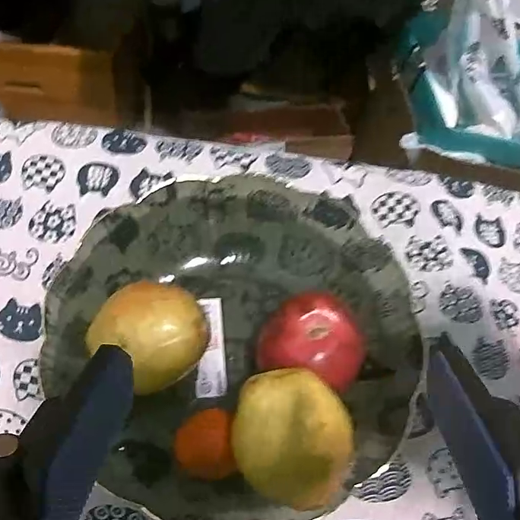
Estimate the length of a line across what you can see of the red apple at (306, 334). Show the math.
Physical span ~ 6.6 cm
Opposite edges: (265, 323), (366, 351)
Span in pixels = sqrt((366 - 265)**2 + (351 - 323)**2) = 105 px
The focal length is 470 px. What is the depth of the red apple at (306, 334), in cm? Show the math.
Distance = focal length * physical span / span in pixels = 470 * 6.6 / 105 = 29.5 cm
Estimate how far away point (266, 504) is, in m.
0.242
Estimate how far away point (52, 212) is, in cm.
35.5
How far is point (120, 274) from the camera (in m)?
0.342
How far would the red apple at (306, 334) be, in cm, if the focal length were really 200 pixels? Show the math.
Distance = focal length * physical span / span in pixels = 200 * 6.6 / 105 = 12.6 cm
